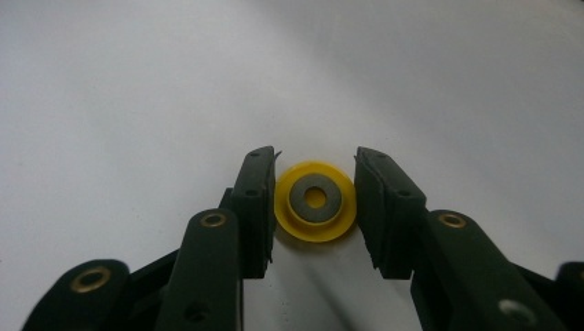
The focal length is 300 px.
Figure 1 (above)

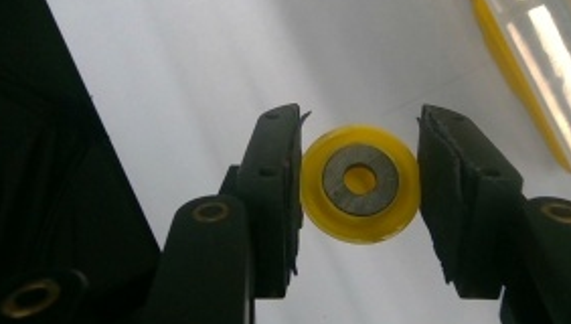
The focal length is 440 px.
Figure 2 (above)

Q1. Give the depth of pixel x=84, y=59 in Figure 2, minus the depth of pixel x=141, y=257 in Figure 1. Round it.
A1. 28 cm.

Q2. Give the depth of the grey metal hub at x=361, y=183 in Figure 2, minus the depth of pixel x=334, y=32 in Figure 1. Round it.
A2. -6 cm.

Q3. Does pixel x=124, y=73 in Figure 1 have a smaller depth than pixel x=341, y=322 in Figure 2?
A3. Yes.

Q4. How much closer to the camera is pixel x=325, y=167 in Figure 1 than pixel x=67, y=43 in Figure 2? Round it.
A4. 29 cm.

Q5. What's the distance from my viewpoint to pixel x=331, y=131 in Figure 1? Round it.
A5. Approximately 12 cm.

